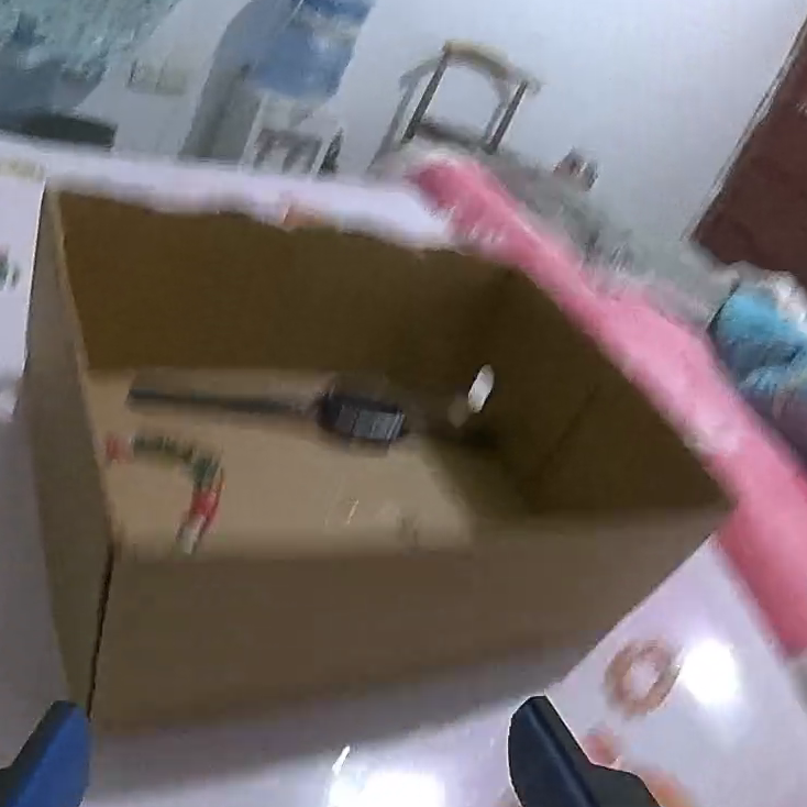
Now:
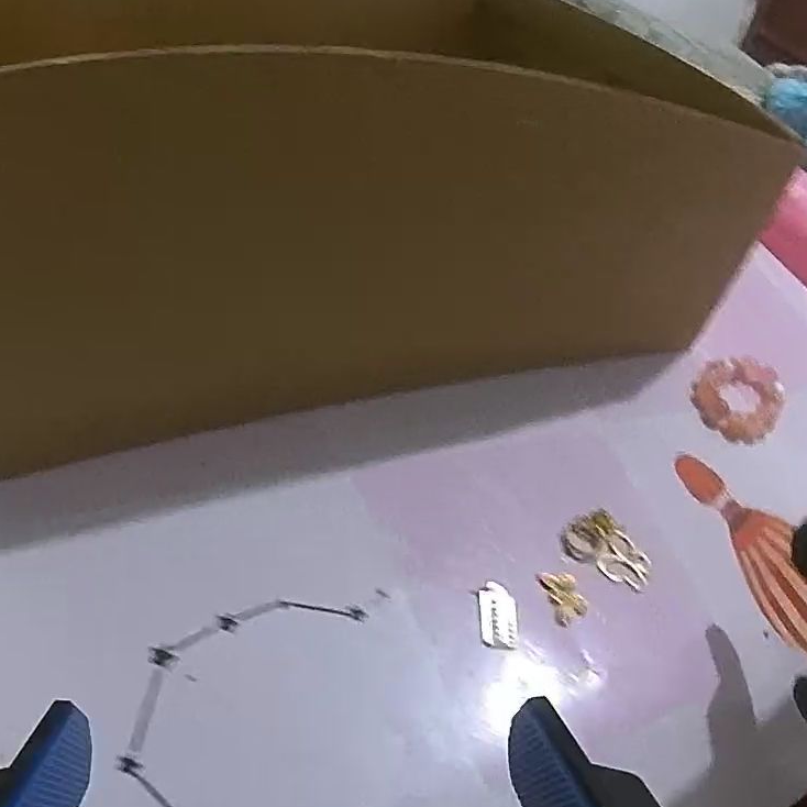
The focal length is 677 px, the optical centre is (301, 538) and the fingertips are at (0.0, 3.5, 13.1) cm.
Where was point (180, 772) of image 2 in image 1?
out of view
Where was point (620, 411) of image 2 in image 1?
[551, 695]
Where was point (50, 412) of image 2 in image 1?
[175, 703]
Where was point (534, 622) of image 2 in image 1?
out of view
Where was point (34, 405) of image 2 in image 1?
[168, 698]
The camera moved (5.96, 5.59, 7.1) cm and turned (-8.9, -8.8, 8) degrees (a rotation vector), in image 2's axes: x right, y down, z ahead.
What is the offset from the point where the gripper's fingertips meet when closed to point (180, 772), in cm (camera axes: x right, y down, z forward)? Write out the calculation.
Same point in image 1: out of view, so can't triangulate
Depth by eye ≈ 13.7 cm
Right of the camera ≈ -2.6 cm
Down from the camera ≈ 5.0 cm
Offset = (right, down, depth) - fingertips = (-2.6, 5.0, 13.7) - (0.0, 3.5, 13.1) = (-2.6, 1.5, 0.6) cm
If I closed now, would that point be between the fingertips? maybe
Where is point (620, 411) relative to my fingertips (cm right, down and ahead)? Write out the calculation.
Same point in image 1: (551, 695)
Lens distortion: too large to triangulate
Depth by eye ≈ 22.4 cm
Right of the camera ≈ 11.6 cm
Down from the camera ≈ -4.6 cm
Offset = (right, down, depth) - fingertips = (11.6, -4.6, 22.4) - (0.0, 3.5, 13.1) = (11.6, -8.1, 9.3) cm
If I closed now, would that point be between the fingertips? no
